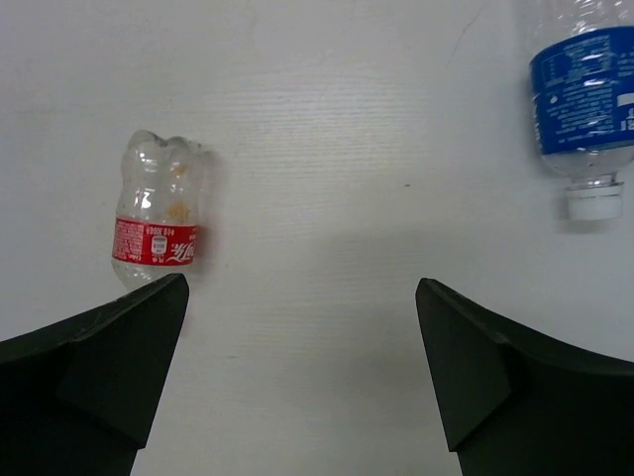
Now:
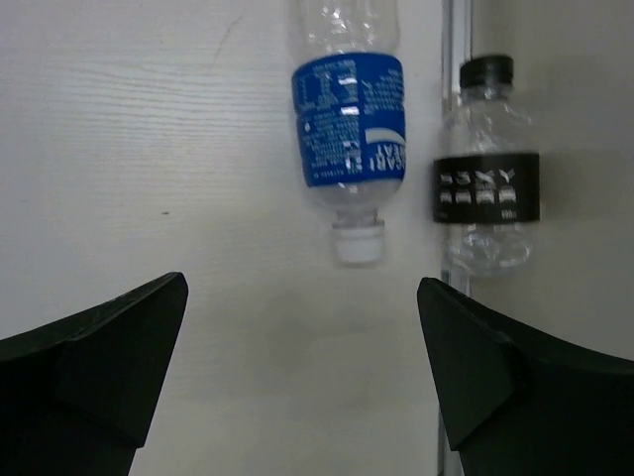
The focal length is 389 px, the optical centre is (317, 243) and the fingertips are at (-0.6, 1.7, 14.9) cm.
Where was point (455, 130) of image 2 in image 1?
out of view
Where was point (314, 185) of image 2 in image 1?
[552, 153]
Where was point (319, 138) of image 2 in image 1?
[567, 108]
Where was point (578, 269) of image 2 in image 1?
out of view
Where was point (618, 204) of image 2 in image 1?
out of view
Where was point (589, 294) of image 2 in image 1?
out of view
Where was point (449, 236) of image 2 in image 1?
out of view
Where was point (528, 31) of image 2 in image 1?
out of view
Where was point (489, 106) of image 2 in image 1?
out of view
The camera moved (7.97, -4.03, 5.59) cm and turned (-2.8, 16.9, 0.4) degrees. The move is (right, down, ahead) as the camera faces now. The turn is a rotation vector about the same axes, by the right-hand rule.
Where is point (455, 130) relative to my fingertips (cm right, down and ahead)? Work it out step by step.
Match in image 1: out of view, so can't triangulate
Estimated depth ≈ 25.3 cm
Right of the camera = (x − centre x) × depth / focal length = (455 − 317) × 25.3 / 389 = 9.0 cm
Down from the camera = (y − centre y) × depth / focal length = (130 − 243) × 25.3 / 389 = -7.3 cm
Offset = (right, down, depth) − fingertips = (9.0, -7.3, 25.3) − (-0.6, 1.7, 14.9) = (9.6, -9.0, 10.4) cm
Between the fingers? no
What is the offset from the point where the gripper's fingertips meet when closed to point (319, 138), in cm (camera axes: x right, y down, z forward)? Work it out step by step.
Match in image 1: (567, 108)
Lens distortion: small
Corrected for the turn = (567, 108) rotated by (2.8, -16.9, -0.4) degrees = (429, 104)
Parallax in x = 429 − 319 = 110 px
Pixels from centre = 429 − 317 = 112 px
Depth = (focal length × move right − pixels from centre × move ahead) / parallax = (389 × 7.97 − 112 × 5.59) / 110 = (3100.33 − 626.08) / 110 = 2474.25 / 110 = 22.5 cm
Right of the camera = (x − centre x) × depth / focal length = (319 − 317) × 22.5 / 389 = 0.1 cm
Down from the camera = (y − centre y) × depth / focal length = (138 − 243) × 22.5 / 389 = -6.1 cm
Offset = (right, down, depth) − fingertips = (0.1, -6.1, 22.5) − (-0.6, 1.7, 14.9) = (0.7, -7.8, 7.6) cm
Between the fingers? no
